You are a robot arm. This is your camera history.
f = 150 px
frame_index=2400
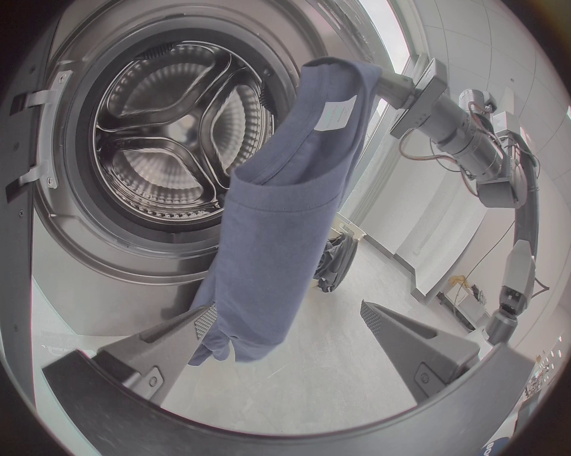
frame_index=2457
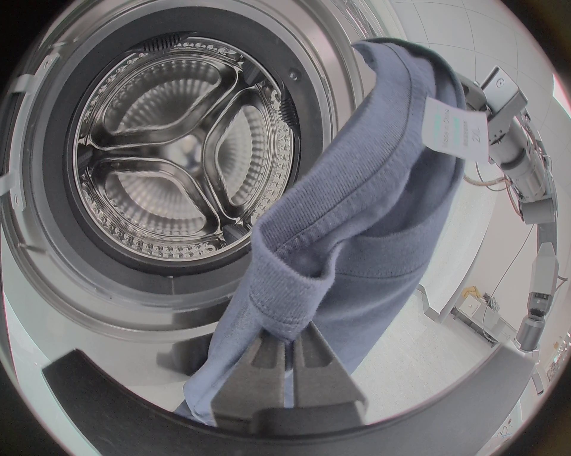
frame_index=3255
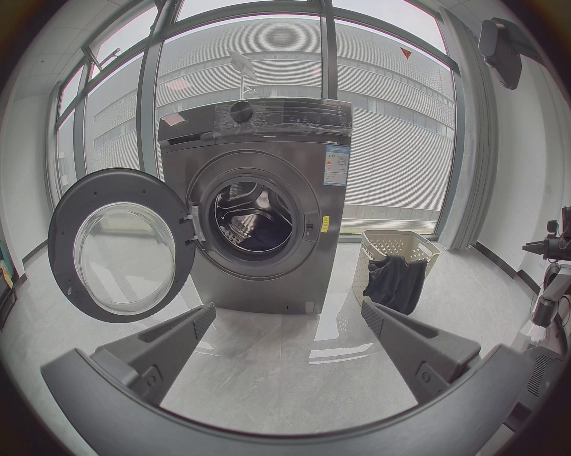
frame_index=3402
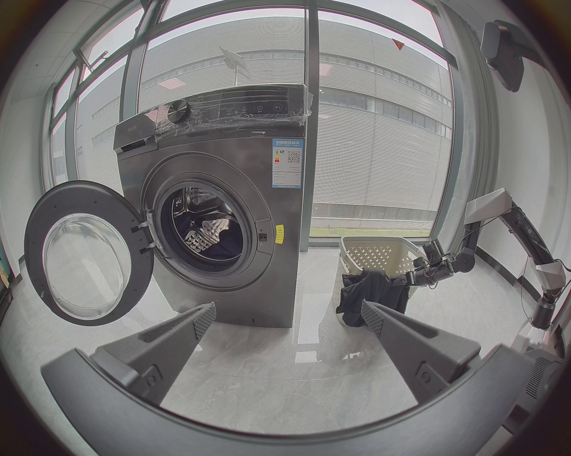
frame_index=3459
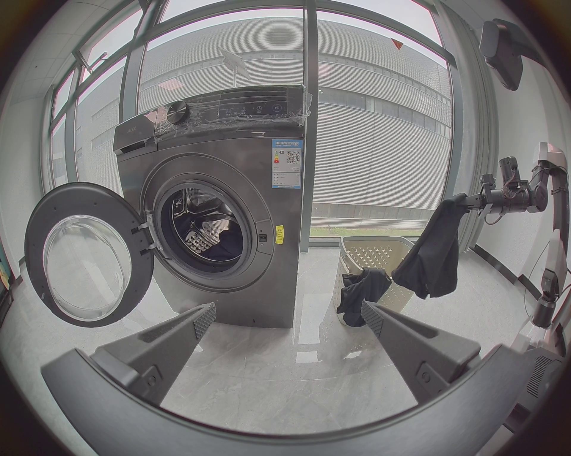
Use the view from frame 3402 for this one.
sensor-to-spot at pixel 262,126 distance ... 28.8 cm
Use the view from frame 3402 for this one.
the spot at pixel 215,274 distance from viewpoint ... 47.7 cm
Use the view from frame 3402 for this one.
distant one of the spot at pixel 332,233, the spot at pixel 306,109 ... the spot at pixel 332,233
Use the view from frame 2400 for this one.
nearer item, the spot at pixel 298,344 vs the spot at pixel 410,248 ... the spot at pixel 298,344
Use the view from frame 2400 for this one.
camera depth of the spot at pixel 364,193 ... 168.7 cm
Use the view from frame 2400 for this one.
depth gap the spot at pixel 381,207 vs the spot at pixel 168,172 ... 169.3 cm
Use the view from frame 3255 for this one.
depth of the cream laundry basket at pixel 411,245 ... 73.8 cm
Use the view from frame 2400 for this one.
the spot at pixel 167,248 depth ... 19.9 cm
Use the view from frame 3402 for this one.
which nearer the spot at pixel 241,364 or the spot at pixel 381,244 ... the spot at pixel 241,364
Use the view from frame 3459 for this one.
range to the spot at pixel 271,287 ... 48.3 cm
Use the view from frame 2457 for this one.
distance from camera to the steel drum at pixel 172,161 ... 29.6 cm
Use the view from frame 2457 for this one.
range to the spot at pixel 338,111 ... 16.4 cm
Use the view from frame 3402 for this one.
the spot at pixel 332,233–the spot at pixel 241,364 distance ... 110.4 cm
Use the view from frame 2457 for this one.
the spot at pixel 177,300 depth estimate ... 14.4 cm
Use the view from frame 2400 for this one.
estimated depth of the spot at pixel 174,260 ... 21.5 cm
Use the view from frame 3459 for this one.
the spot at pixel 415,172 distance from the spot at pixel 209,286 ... 166.8 cm
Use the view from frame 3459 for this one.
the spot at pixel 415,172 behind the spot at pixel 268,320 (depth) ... 49.2 cm
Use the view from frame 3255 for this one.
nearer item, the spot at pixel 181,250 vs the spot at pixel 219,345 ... the spot at pixel 181,250
